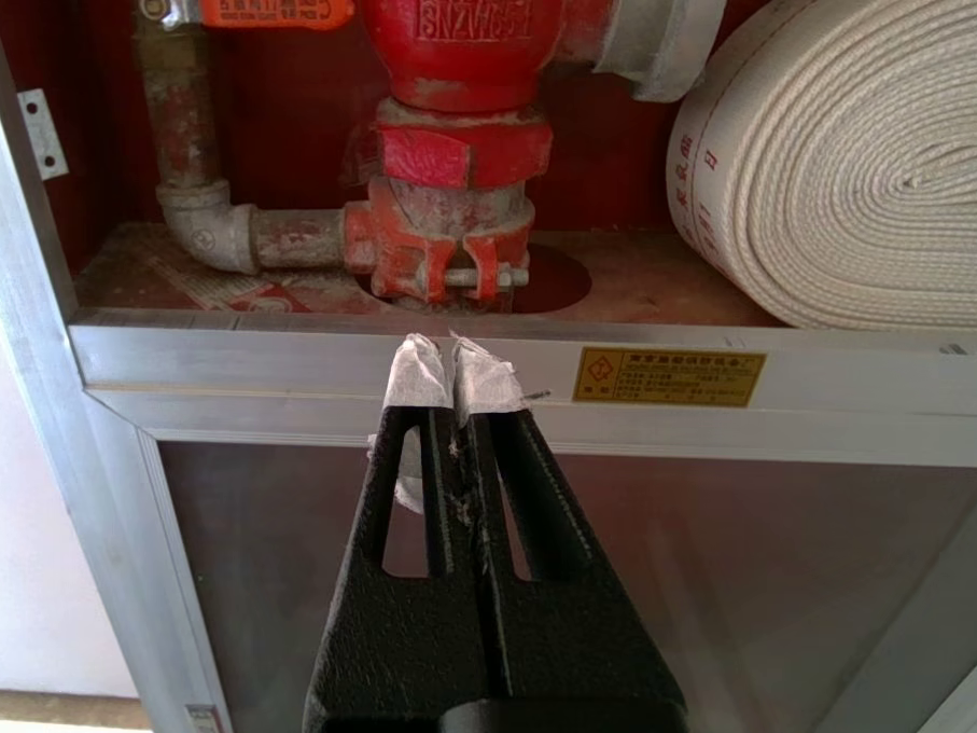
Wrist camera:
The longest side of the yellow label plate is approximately 0.094 meters.
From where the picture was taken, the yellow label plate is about 0.368 meters away.
